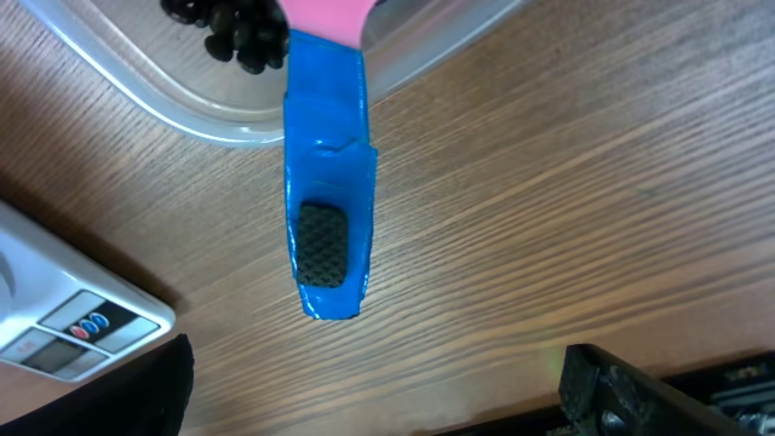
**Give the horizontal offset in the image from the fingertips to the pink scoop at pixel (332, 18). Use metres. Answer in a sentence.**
To be in line with the pink scoop at pixel (332, 18), the fingertips should slide 0.012m to the left.

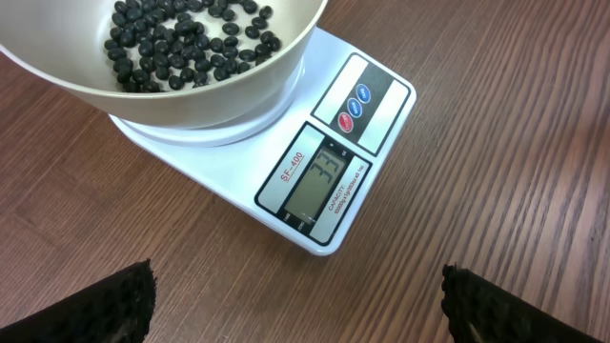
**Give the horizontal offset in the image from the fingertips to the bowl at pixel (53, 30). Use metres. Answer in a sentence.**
To be in line with the bowl at pixel (53, 30), the fingertips should slide 0.138m to the left.

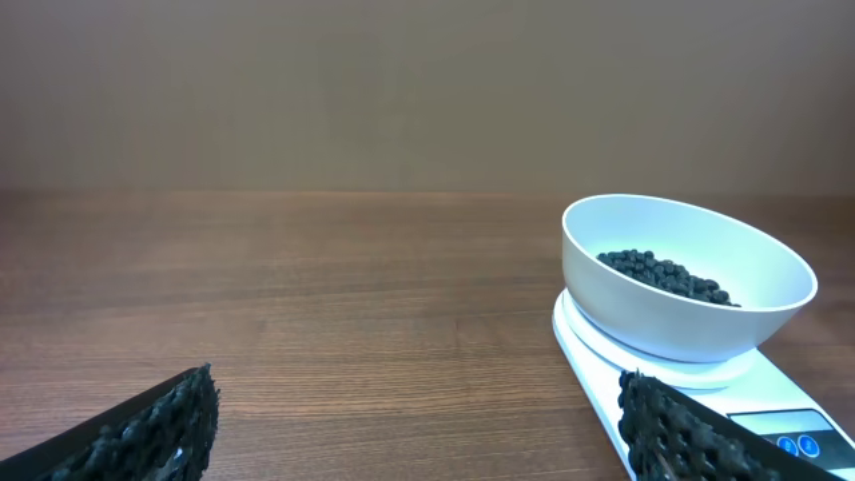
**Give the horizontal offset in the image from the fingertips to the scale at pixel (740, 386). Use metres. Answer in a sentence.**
To be in line with the scale at pixel (740, 386), the fingertips should slide 0.221m to the right.

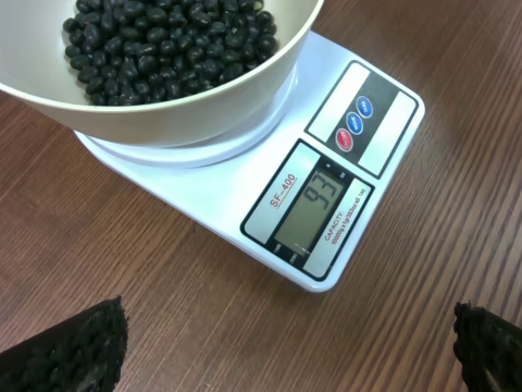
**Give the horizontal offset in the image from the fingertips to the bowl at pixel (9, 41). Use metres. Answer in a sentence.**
To be in line with the bowl at pixel (9, 41), the fingertips should slide 0.141m to the left.

